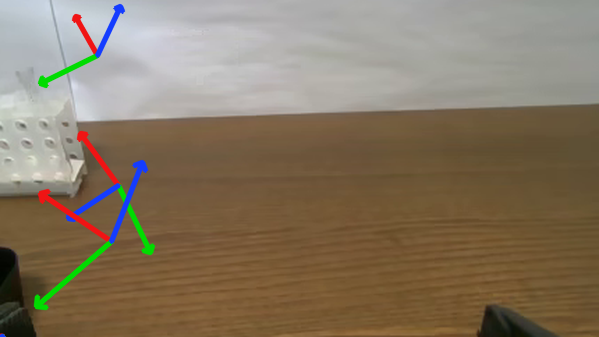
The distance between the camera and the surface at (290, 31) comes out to 58.5 cm.
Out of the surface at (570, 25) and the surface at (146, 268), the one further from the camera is the surface at (570, 25).
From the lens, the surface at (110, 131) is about 57.4 cm away.
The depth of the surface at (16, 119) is 39.8 cm.
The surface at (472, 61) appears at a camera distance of 63.9 cm.
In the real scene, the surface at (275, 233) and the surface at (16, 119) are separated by 26.1 cm, point to point.
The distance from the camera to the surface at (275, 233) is 40.1 cm.
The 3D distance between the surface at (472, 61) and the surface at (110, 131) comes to 48.9 cm.
